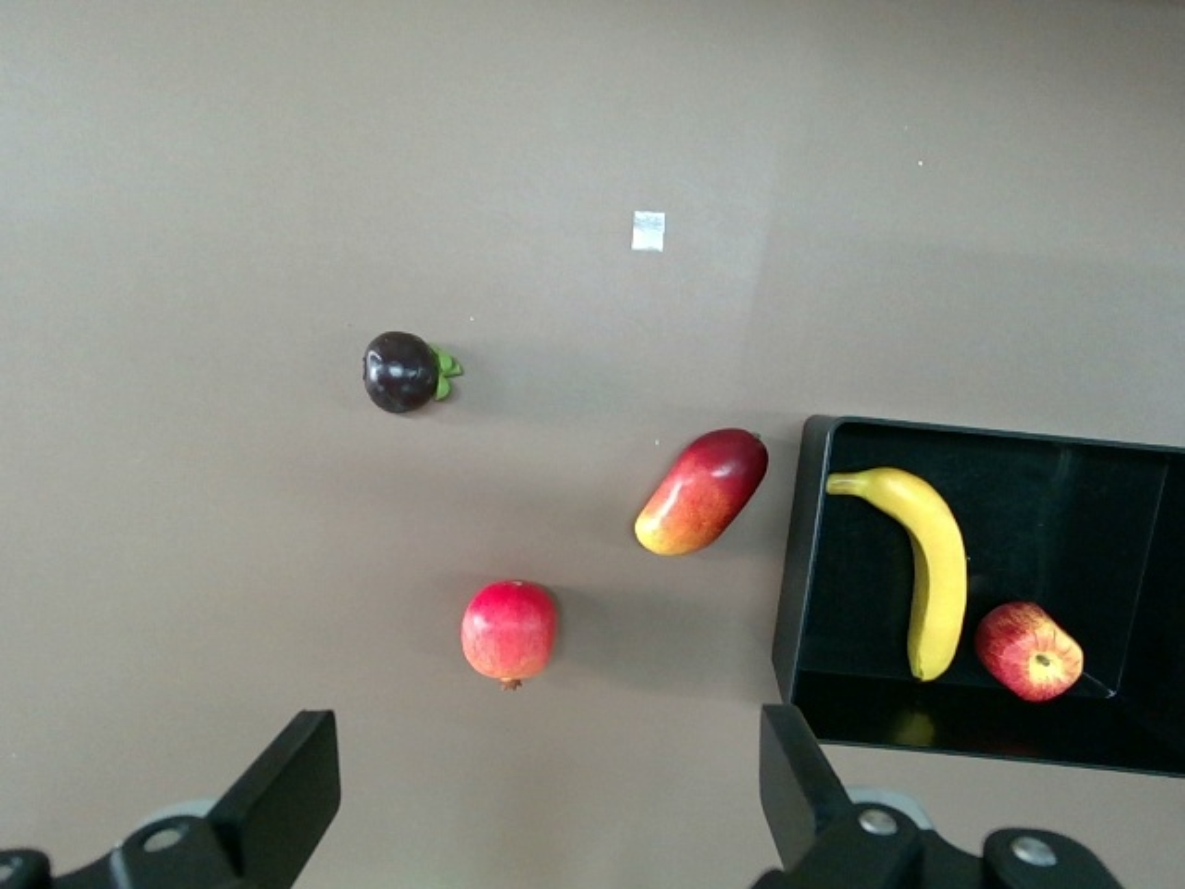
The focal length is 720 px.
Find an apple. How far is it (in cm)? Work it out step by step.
Pixel: (1028, 649)
Endpoints: (998, 682), (1056, 624)
Size in the image = sqrt((1056 - 998)**2 + (682 - 624)**2) = 82 px
Real size ~ 6.2 cm
Distance = focal length * real size / size in the image = 720 * 6.2 / 82 = 54.4 cm
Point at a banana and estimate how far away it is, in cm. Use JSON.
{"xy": [926, 565], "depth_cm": 56.5}
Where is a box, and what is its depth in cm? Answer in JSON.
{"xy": [1110, 519], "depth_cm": 59.3}
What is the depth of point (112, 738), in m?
0.649
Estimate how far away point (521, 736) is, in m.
0.637
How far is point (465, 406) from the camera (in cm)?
58.9
